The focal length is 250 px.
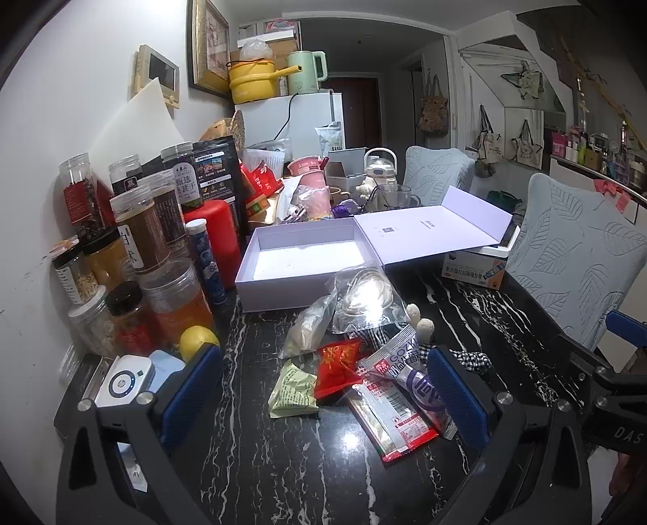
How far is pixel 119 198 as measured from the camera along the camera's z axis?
0.690ft

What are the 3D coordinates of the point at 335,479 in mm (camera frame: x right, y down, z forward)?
(12, 185, 164)

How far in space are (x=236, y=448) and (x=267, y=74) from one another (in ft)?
4.14

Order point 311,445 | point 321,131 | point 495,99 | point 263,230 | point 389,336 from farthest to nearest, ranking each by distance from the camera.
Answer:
point 495,99
point 321,131
point 263,230
point 389,336
point 311,445

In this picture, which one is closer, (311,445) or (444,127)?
(311,445)

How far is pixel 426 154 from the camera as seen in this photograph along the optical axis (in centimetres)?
86.0

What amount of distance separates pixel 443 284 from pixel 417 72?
3332 mm

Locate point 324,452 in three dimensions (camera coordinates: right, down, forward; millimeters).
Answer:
(2, 170, 190)

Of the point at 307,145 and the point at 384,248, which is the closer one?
the point at 384,248

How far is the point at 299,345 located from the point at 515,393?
0.893 ft

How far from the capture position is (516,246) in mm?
577

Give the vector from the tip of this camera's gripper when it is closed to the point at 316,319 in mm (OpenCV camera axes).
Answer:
(-7, 20, 159)

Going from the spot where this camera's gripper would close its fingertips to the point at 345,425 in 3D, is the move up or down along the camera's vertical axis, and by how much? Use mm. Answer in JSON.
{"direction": "down", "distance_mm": 118}

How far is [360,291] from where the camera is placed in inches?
11.55

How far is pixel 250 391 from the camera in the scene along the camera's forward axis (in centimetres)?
25.5

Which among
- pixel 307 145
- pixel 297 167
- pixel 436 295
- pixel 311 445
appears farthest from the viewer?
pixel 307 145

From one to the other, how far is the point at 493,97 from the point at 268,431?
2.68 m

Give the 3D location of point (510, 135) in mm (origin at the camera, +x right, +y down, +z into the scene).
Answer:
(1817, -1324, 1595)

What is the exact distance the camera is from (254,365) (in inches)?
11.38

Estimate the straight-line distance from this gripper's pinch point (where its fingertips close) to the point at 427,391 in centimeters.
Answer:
13.8

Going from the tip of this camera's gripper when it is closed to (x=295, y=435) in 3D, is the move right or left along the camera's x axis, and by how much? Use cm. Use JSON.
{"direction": "left", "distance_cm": 2.6}

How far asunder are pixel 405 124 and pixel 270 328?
11.785 ft

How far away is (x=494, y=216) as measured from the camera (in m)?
0.37

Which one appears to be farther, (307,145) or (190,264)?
(307,145)

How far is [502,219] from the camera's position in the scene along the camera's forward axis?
0.35 m

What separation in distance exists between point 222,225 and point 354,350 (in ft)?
0.96

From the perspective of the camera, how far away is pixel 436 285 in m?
0.40
